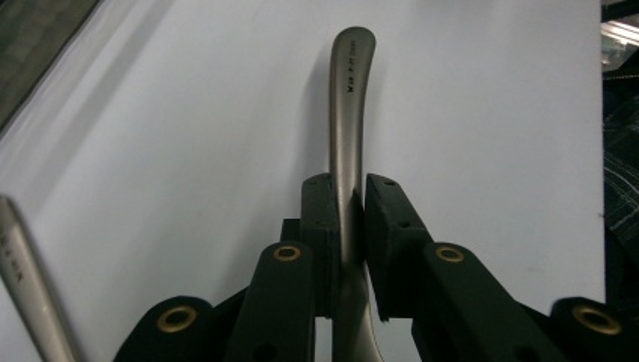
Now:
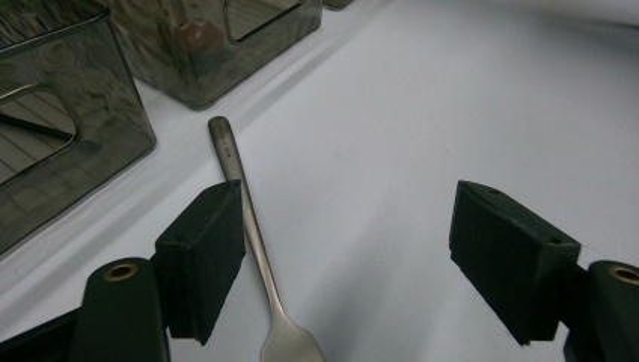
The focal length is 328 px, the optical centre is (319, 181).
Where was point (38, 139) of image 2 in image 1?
out of view
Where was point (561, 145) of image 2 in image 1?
[501, 104]
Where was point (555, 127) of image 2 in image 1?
[493, 73]
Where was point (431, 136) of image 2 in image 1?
hidden
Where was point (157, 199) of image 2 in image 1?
out of view
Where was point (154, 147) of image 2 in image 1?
out of view
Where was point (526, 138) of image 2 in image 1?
[458, 103]
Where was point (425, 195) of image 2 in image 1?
hidden
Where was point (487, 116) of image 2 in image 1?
[405, 78]
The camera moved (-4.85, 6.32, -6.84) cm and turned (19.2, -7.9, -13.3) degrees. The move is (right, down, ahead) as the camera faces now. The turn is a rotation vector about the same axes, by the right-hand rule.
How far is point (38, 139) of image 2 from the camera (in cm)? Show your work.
In image 1: out of view, so can't triangulate
Depth by eye ≈ 18.6 cm
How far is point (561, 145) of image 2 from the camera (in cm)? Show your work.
In image 1: (501, 104)
Lens distortion: small
Without the rotation = (501, 104) rotated by (-19.2, 7.9, 13.3) degrees = (566, 266)
Shift in y = 266 - 145 = 121 px
Pixels from centre = 266 - 181 = 85 px
Depth = (focal length * move down - pixels from centre * move ahead) / shift = (328 * 6.32 - 85 * (-6.84)) / 121 = (2072.96 - (-581.4)) / 121 = 2654.36 / 121 = 21.9 cm
